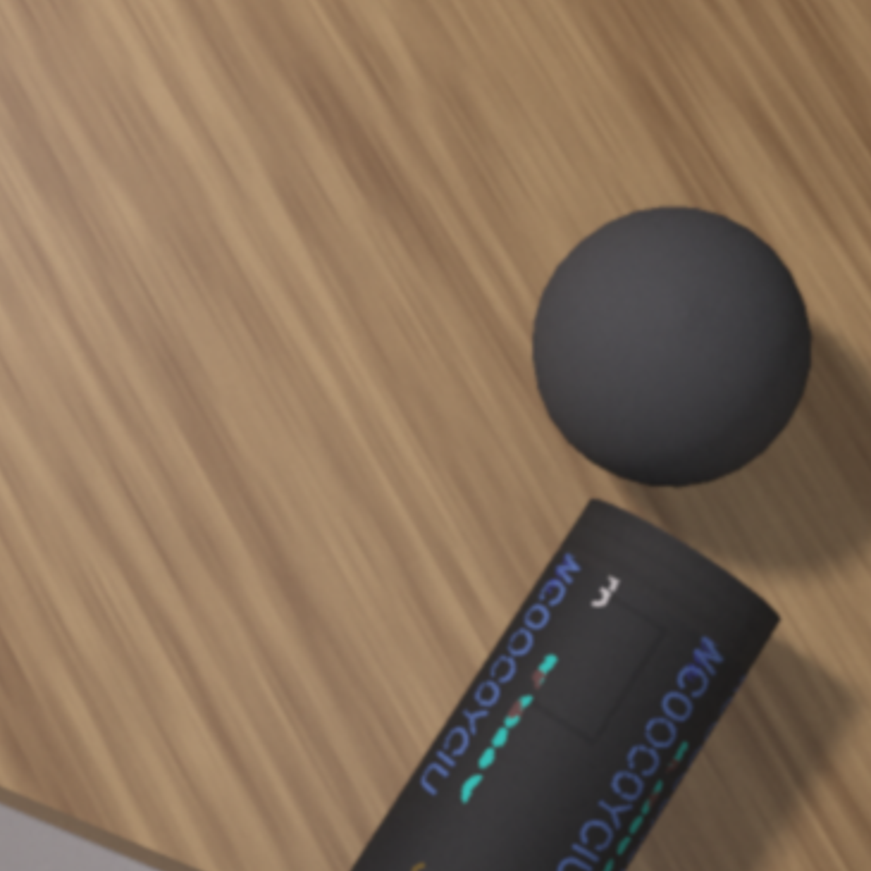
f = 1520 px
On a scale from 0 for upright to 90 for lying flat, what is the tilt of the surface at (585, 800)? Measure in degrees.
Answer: 69
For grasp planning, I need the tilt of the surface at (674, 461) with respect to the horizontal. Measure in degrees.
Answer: 66
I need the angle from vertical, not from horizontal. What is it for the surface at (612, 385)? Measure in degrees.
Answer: 52
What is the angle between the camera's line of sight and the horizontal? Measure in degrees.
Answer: 79
